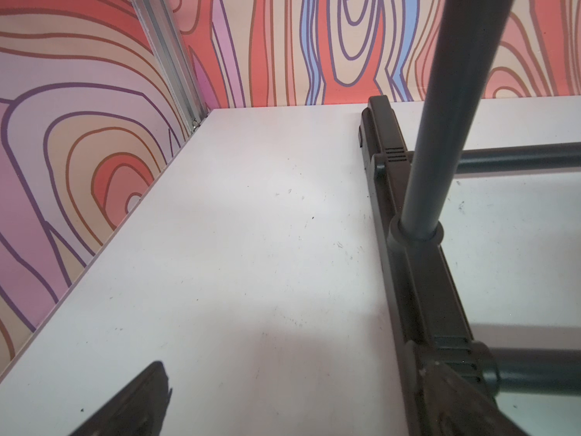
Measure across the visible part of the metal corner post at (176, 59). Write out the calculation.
True size: about 4.3 cm
Edges: (161, 66), (187, 55)
Size in the image = sqrt((187 - 161)^2 + (66 - 55)^2) = 28 px
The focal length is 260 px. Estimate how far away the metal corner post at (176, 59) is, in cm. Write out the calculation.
Depth = focal length * true size / size in the image = 260 * 4.3 / 28 = 39.9 cm
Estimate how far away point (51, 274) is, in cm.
26.9
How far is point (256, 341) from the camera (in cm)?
18.1
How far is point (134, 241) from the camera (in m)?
0.259
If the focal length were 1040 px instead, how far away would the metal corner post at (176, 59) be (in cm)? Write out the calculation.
Depth = focal length * true size / size in the image = 1040 * 4.3 / 28 = 159.7 cm
